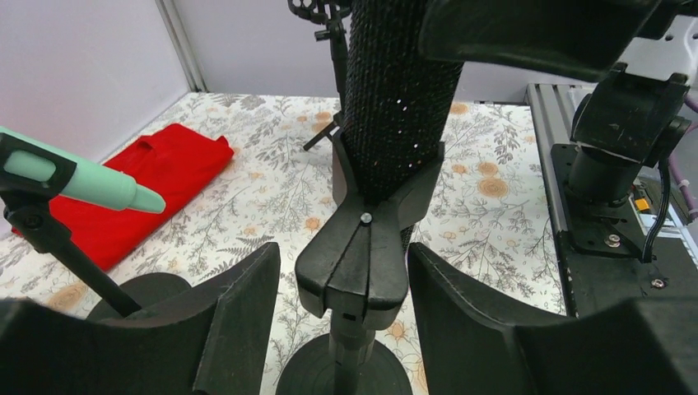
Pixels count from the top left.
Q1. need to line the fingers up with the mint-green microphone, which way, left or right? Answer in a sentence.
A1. Horizontally, the mint-green microphone is offset from the gripper to the left.

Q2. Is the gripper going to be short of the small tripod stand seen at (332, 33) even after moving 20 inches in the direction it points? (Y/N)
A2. N

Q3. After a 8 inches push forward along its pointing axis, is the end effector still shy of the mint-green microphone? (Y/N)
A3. N

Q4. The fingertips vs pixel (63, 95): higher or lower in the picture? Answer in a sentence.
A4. In the picture, the fingertips appear lower than pixel (63, 95).

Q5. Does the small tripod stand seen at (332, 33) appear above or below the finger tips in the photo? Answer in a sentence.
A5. In the photo, the small tripod stand seen at (332, 33) is above the finger tips.

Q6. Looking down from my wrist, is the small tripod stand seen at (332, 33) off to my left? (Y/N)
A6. Y

